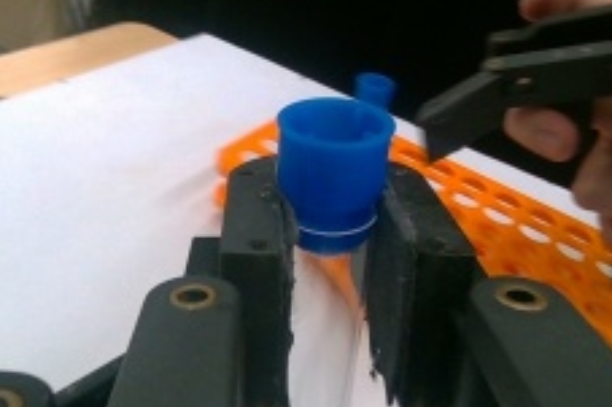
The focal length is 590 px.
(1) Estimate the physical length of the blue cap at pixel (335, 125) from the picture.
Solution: ~2.7 cm.
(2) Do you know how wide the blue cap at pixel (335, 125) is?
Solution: ~1.7 cm.
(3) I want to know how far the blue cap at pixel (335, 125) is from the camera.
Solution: ~10.4 cm.
